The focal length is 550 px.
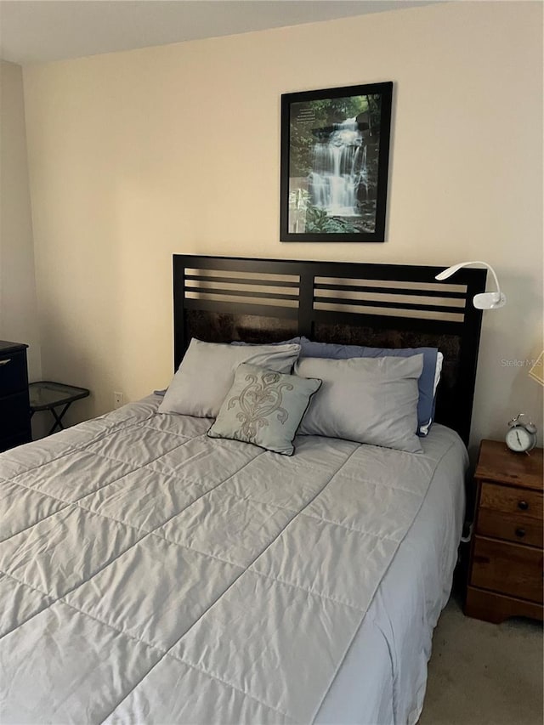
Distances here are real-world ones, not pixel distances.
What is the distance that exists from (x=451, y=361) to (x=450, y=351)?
0.05 m

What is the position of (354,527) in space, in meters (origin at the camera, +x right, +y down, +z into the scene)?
(0.24, 0.48, 1.60)

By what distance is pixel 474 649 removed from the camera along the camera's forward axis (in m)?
1.97

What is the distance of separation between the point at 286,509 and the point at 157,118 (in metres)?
2.31

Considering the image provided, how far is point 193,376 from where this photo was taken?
254 centimetres

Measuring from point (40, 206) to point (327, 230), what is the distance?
6.41 feet

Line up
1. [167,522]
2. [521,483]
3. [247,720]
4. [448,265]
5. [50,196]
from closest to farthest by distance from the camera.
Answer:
[247,720]
[167,522]
[521,483]
[448,265]
[50,196]

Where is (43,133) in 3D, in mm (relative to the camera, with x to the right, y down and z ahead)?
(-1397, -1405, 3342)

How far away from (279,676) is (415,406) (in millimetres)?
1366

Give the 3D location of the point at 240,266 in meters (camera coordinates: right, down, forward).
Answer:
(-0.16, -0.49, 2.80)

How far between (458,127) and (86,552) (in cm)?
218

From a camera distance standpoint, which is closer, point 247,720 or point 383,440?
point 247,720

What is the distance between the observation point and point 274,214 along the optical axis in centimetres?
280

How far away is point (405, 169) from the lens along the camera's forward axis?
8.09ft

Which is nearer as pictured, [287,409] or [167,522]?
[167,522]

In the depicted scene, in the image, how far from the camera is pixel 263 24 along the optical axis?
254 centimetres

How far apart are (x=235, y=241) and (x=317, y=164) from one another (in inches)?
23.5

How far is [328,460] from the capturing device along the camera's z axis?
2.07m

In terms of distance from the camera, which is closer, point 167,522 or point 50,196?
point 167,522

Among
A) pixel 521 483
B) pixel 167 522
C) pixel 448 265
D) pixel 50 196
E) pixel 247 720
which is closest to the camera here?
pixel 247 720

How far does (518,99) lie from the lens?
2219mm

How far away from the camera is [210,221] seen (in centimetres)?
297

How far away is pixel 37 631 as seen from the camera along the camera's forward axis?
1.16 meters
